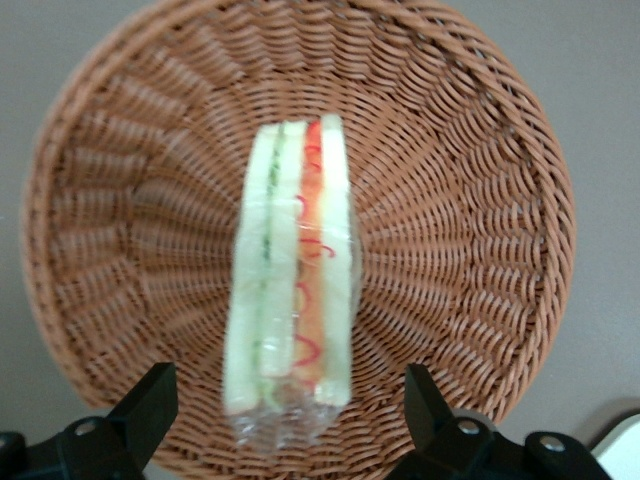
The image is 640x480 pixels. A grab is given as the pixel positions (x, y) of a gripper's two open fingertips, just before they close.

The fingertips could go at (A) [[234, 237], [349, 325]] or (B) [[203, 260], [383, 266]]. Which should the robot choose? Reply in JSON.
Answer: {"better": "B", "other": "finger_hits_object"}

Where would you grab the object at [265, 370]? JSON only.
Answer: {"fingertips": [[210, 274], [376, 279]]}

